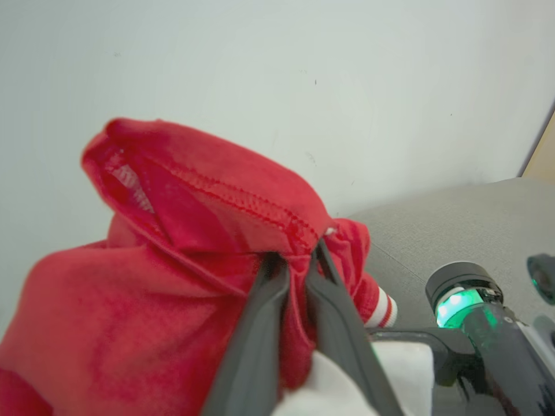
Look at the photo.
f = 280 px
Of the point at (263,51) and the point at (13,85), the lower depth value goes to the point at (13,85).
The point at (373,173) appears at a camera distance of 0.82m.
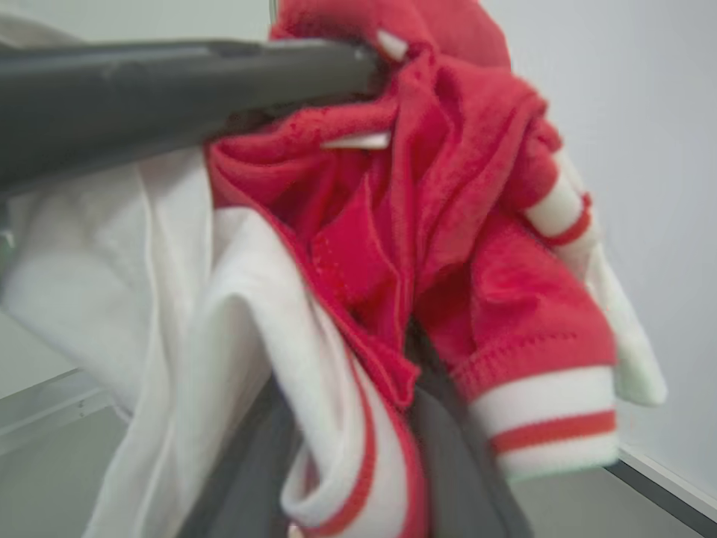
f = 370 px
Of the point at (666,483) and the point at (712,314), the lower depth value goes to the point at (712,314).
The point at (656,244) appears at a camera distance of 0.44m.
